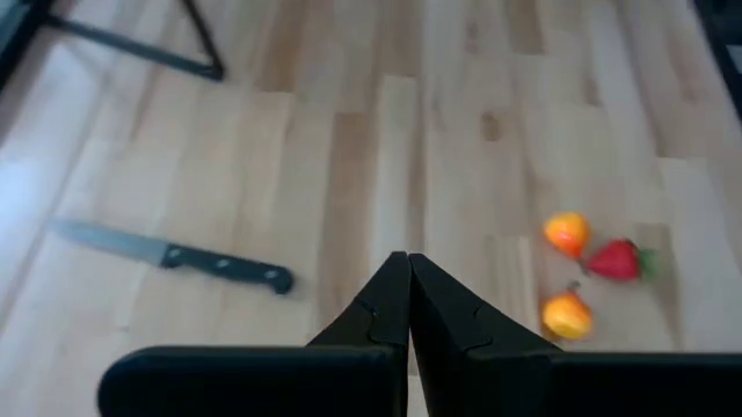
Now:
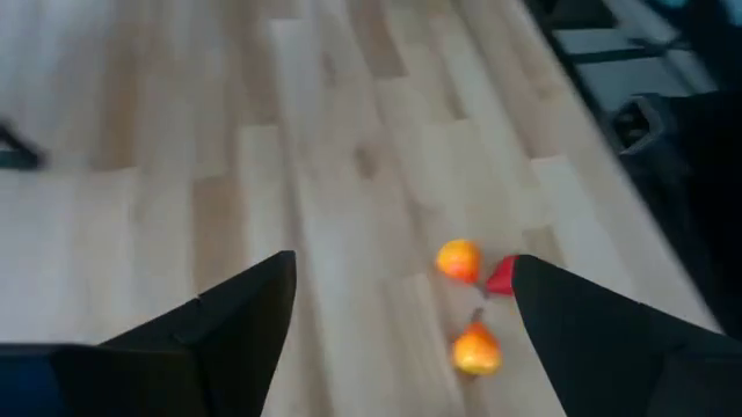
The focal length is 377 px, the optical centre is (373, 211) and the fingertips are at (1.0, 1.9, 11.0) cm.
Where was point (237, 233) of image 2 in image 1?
[367, 163]
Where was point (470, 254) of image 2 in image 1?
[580, 229]
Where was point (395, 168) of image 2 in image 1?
[519, 138]
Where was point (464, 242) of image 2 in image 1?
[576, 217]
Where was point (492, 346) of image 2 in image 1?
[584, 313]
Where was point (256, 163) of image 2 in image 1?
[392, 109]
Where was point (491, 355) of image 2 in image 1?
[582, 321]
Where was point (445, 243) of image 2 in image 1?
[557, 215]
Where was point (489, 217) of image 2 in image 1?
[604, 202]
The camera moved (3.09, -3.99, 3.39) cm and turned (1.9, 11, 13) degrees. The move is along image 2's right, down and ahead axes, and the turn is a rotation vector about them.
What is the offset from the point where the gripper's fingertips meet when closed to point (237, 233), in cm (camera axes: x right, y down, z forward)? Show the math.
In image 1: (367, 163)
Lens distortion: small
Corrected for the turn = (367, 163) rotated by (-1.9, -11, -13) degrees = (285, 186)
Parallax in x = 285 - 237 = 48 px
Pixels from centre = 285 - 373 = -88 px
Depth = (focal length × move right - pixels from centre × move ahead) / parallax = (377 × 3.09 - (-88) × 3.39) / 48 = (1164.93 - (-298.32)) / 48 = 1463.25 / 48 = 30.5 cm
Right of the camera = (x - centre x) × depth / focal length = (237 - 373) × 30.5 / 377 = -11.0 cm
Down from the camera = (y - centre y) × depth / focal length = (233 - 211) × 30.5 / 377 = 1.8 cm
Offset = (right, down, depth) - fingertips = (-11.0, 1.8, 30.5) - (1.0, 1.9, 11.0) = (-12.0, -0.1, 19.5) cm
Would the fingertips close on that exact spot? no
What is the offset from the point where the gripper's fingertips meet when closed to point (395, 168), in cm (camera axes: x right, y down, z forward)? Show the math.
In image 1: (519, 138)
Lens distortion: small
Corrected for the turn = (519, 138) rotated by (-1.9, -11, -13) degrees = (423, 133)
Parallax in y = 133 - 168 = -35 px
Pixels from centre = 133 - 211 = -78 px
Depth = (focal length × move down - pixels from centre × move ahead) / parallax = (377 × (-3.99) - (-78) × 3.39) / (-35) = (-1504.23 - (-264.42)) / (-35) = -1239.81 / (-35) = 35.4 cm
Right of the camera = (x - centre x) × depth / focal length = (395 - 373) × 35.4 / 377 = 2.1 cm
Down from the camera = (y - centre y) × depth / focal length = (168 - 211) × 35.4 / 377 = -4.0 cm
Offset = (right, down, depth) - fingertips = (2.1, -4.0, 35.4) - (1.0, 1.9, 11.0) = (1.1, -5.9, 24.4) cm
Would the fingertips close on that exact spot? no
